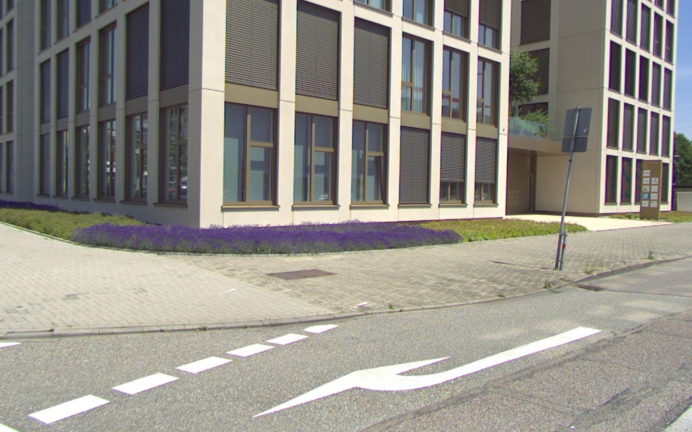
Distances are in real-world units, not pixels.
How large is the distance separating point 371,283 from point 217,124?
7904mm

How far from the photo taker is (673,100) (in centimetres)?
4520

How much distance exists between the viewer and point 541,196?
1511 inches

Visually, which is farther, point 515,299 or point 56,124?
point 56,124

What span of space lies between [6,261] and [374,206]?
1300 cm

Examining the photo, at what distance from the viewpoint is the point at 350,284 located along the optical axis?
9.41 meters

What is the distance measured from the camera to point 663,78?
43123 mm

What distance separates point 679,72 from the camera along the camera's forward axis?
45.3 m

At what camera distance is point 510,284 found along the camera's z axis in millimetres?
10495

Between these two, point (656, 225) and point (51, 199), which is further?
point (656, 225)

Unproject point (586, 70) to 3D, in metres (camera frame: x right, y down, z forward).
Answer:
(15.15, -8.95, 36.12)

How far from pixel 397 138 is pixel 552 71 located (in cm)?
2120

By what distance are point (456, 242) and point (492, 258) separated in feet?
10.00

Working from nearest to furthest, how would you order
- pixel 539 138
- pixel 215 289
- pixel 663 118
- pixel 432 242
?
1. pixel 215 289
2. pixel 432 242
3. pixel 539 138
4. pixel 663 118

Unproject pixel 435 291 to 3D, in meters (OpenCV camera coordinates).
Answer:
(1.48, 1.22, 9.40)

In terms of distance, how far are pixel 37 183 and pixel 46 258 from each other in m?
19.0

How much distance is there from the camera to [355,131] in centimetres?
2020

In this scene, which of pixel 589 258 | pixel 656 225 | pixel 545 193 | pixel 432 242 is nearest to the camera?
pixel 589 258

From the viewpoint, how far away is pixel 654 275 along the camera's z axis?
12376 mm

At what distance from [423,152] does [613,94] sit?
2003 cm

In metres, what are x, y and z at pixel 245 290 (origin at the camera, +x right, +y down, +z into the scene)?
(-1.59, 1.13, 8.47)

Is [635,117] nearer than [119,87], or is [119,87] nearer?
[119,87]

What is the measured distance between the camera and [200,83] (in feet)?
48.8
